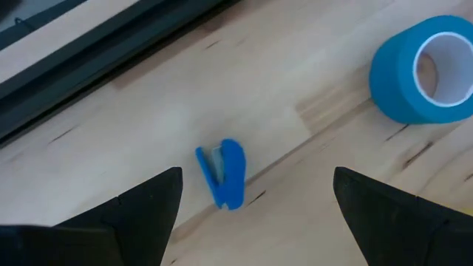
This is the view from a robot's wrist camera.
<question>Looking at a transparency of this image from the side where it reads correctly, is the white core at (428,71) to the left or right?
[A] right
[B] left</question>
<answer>A</answer>
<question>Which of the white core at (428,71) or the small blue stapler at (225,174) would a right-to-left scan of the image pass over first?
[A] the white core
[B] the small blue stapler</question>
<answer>A</answer>
